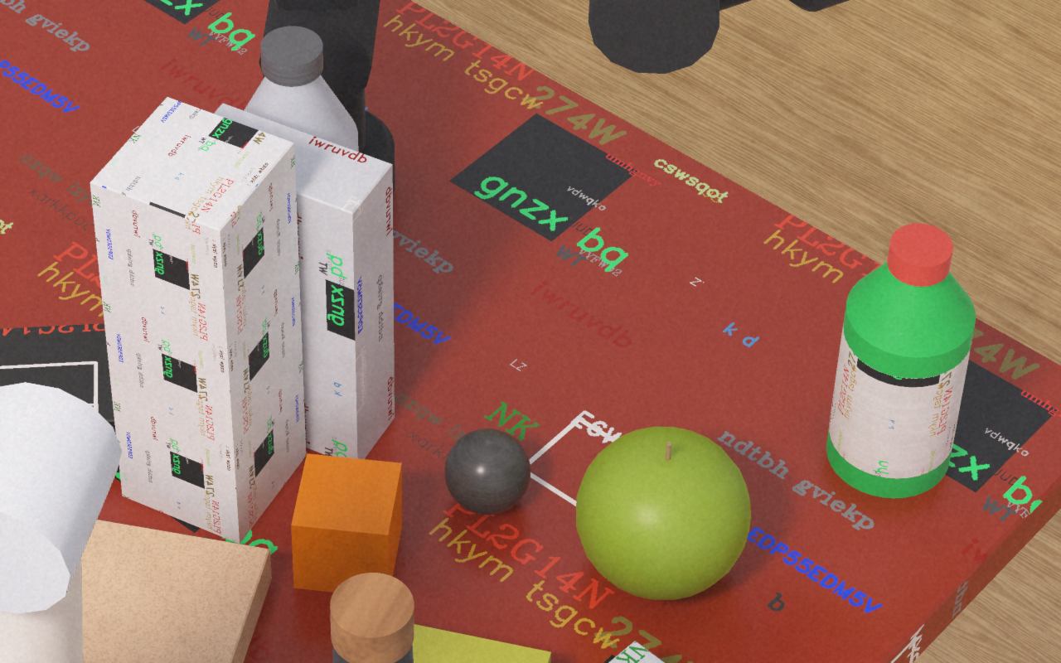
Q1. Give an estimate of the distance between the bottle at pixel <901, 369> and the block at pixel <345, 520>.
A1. Approximately 0.28 m.

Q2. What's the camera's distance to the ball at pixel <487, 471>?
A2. Approximately 1.49 m.

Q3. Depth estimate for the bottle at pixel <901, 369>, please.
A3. Approximately 1.47 m.

